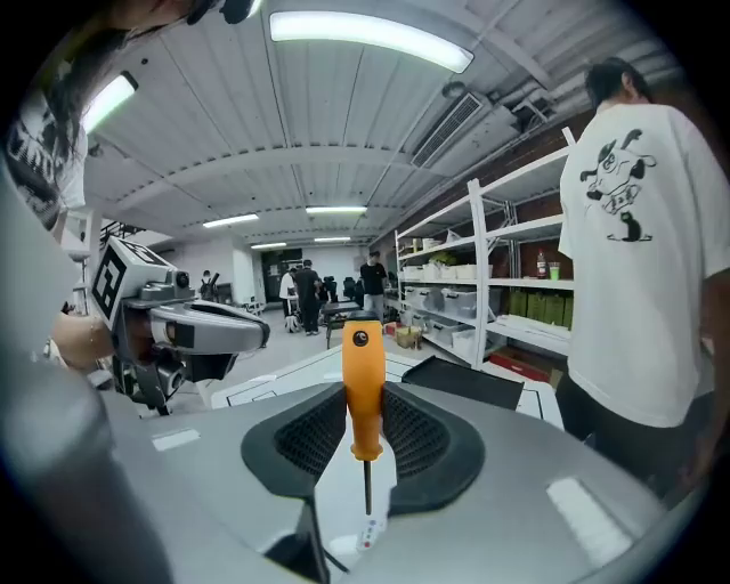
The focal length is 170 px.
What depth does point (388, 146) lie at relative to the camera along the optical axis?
1.995m

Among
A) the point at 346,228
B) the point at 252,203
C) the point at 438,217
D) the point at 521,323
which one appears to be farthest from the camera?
the point at 346,228

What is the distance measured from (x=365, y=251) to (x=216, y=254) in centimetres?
479.3

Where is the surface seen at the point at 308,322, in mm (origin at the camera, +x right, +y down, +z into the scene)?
(-1152, 540, 3457)

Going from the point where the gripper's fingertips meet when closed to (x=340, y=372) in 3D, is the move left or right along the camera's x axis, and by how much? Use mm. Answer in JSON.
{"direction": "left", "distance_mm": 75}

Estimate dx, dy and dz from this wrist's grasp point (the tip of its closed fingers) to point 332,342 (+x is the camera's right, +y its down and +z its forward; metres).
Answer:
(-0.558, 0.777, 2.882)

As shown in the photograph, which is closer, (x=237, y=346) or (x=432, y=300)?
(x=237, y=346)

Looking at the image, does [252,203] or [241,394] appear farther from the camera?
[252,203]

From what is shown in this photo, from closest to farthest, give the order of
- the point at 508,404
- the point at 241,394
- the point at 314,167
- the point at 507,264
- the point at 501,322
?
the point at 508,404, the point at 241,394, the point at 501,322, the point at 507,264, the point at 314,167

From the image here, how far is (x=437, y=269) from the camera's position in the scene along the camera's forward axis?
7.603 feet

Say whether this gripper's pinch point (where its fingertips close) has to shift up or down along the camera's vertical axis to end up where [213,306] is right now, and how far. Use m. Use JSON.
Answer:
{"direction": "up", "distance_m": 0.042}

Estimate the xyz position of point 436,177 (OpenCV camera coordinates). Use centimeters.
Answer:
(134.8, -222.8, 272.7)

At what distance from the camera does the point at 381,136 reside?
1.778m

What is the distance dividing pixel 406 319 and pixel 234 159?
12.367 ft

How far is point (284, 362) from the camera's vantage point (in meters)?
2.237

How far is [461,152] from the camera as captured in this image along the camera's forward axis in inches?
62.79

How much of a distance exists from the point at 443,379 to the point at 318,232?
228.40 inches

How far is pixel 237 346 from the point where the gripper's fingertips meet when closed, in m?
0.103

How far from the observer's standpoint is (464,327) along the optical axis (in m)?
1.976

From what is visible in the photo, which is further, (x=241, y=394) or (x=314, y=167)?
(x=314, y=167)

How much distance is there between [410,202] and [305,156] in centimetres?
283.2

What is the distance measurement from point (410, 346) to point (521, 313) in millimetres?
1665

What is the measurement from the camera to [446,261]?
7.508ft

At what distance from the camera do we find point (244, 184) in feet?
7.854

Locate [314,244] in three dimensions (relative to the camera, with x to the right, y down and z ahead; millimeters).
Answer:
(-1667, -1718, 5507)

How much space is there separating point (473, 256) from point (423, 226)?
877 millimetres

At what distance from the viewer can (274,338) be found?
3.201 meters
